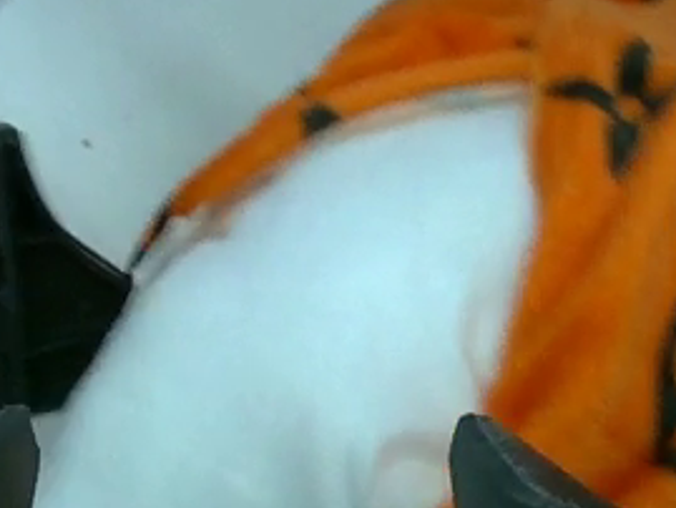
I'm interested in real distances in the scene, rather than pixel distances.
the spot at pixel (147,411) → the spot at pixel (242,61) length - 13.5 inches
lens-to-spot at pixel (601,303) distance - 9.7 inches
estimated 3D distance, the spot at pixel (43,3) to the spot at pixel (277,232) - 16.5 inches
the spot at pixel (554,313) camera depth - 9.9 inches
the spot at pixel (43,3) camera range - 25.3 inches
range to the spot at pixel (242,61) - 22.9 inches
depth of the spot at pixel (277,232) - 11.7 inches
